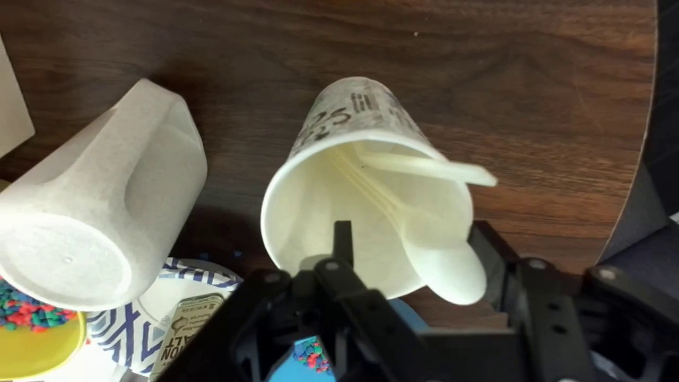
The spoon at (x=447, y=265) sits 16.2 cm from the camera.
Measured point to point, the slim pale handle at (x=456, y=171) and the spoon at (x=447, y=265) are 4.1 cm apart.
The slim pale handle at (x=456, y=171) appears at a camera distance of 14.8 cm.
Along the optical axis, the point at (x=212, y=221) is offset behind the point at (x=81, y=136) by 10.0 cm.
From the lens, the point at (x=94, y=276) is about 19.1 cm away.
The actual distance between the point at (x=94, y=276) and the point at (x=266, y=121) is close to 13.7 cm.
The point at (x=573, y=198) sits 29.9 cm from the camera.
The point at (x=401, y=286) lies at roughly 18.1 cm from the camera.
